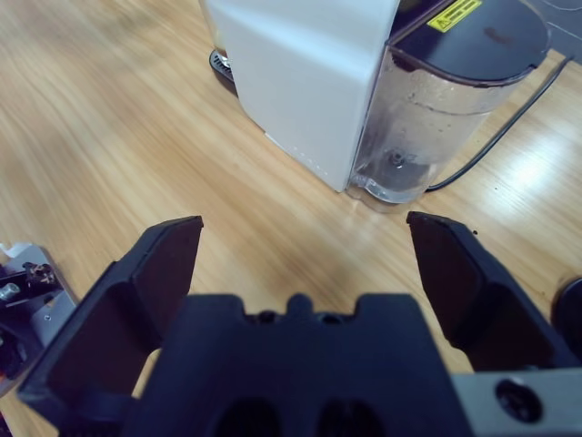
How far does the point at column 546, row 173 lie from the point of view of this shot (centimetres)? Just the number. 31.2
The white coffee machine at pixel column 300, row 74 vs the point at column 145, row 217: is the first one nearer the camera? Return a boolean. True
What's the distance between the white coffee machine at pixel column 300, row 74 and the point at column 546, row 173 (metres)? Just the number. 0.311
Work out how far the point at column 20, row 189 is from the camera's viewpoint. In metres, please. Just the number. 0.317
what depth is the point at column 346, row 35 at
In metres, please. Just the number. 0.163
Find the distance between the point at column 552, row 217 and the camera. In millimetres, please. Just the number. 291
